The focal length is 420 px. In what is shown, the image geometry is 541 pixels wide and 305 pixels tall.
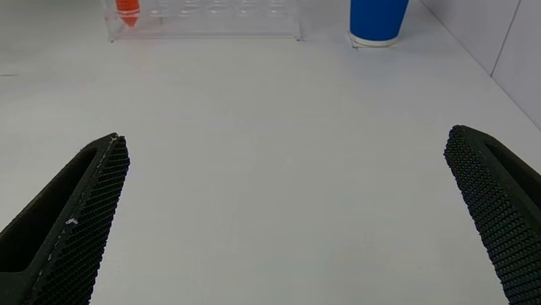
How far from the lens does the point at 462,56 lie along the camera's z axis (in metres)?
0.496

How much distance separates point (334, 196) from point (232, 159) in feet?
0.285

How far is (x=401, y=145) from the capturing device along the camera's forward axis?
14.17 inches

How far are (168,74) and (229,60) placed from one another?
71 mm

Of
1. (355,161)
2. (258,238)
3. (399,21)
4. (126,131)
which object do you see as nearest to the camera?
(258,238)

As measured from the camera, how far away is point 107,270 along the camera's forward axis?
0.827 ft

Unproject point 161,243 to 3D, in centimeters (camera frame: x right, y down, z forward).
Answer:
(-7.1, 5.9, 27.1)

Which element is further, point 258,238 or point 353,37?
point 353,37

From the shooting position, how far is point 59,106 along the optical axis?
0.397 meters

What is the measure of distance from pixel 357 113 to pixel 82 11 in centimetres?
43.4

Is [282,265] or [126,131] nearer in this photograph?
[282,265]

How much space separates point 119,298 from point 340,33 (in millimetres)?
422

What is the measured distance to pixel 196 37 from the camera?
526 mm

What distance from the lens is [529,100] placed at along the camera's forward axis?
15.61 inches

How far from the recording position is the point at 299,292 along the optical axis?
0.245 metres

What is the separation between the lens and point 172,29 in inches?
20.75

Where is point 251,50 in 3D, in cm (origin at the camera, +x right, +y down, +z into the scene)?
(-2.3, -11.8, 49.6)

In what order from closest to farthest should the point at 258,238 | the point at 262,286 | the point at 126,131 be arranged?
the point at 262,286 < the point at 258,238 < the point at 126,131

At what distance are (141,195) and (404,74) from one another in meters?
0.305

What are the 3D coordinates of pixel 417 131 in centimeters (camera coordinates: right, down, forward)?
(12.9, -1.8, 37.6)

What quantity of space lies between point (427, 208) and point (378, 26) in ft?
0.866

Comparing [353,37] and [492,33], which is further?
[353,37]

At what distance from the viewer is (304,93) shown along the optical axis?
1.387ft
